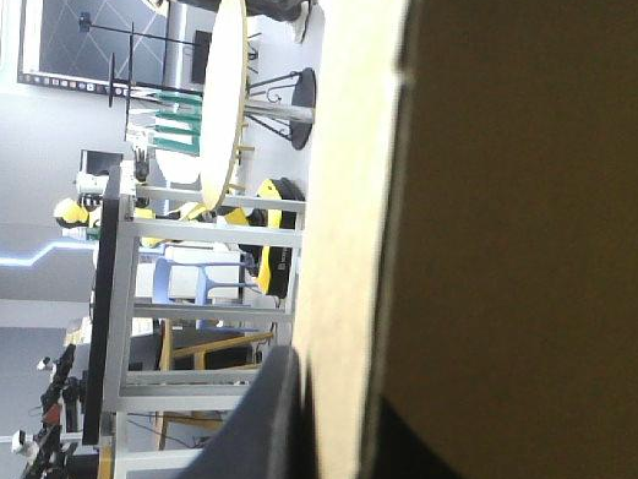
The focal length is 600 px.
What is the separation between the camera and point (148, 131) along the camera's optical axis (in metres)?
3.414

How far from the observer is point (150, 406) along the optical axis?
1.903m

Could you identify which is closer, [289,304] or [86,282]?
[289,304]

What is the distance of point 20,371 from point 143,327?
5.735 ft

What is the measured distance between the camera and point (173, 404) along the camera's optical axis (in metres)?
1.924

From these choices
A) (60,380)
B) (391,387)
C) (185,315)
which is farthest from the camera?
(185,315)

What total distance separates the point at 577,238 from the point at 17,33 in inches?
232.98

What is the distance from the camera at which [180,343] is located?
140.68 inches

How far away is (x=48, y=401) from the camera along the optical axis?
188.1cm

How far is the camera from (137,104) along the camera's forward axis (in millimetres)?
3417

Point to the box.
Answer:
[533, 210]

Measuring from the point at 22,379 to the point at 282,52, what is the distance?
9.999 ft

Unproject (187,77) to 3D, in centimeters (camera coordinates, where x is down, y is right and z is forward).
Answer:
(-142.8, -115.4, 530.4)

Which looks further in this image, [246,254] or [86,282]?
[86,282]

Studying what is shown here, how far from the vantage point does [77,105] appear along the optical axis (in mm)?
5336

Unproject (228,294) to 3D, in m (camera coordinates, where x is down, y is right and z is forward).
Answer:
(0.390, -0.641, 4.275)

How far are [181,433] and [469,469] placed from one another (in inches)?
138.39

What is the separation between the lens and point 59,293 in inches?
219.57
